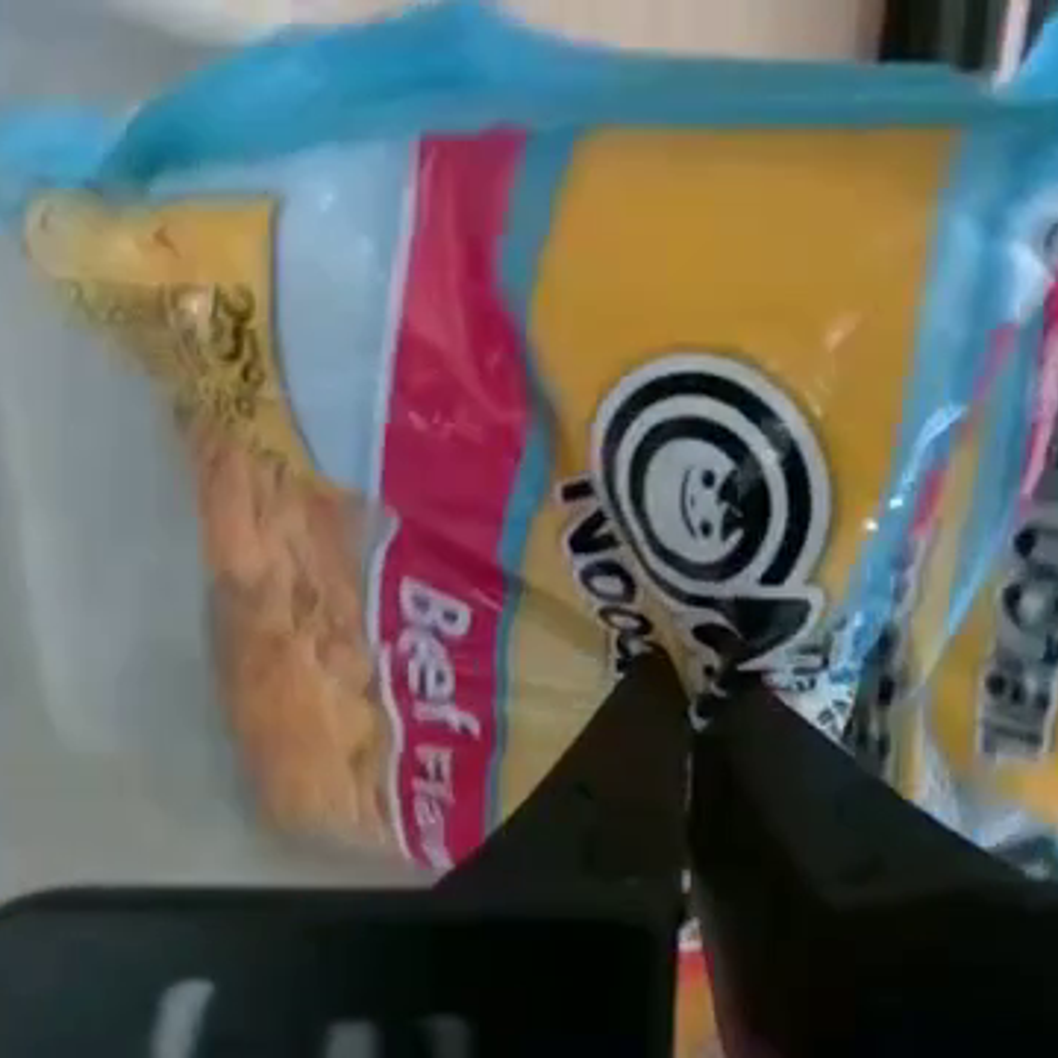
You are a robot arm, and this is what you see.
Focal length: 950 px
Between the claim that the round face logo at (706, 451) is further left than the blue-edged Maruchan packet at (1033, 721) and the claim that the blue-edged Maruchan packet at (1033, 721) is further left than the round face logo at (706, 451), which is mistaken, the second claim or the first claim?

The second claim

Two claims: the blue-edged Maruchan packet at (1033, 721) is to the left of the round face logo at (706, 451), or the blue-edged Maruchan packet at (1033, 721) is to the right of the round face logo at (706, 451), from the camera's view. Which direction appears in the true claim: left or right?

Right

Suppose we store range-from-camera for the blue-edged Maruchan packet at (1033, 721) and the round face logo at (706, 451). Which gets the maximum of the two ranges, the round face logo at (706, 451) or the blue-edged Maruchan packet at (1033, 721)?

The blue-edged Maruchan packet

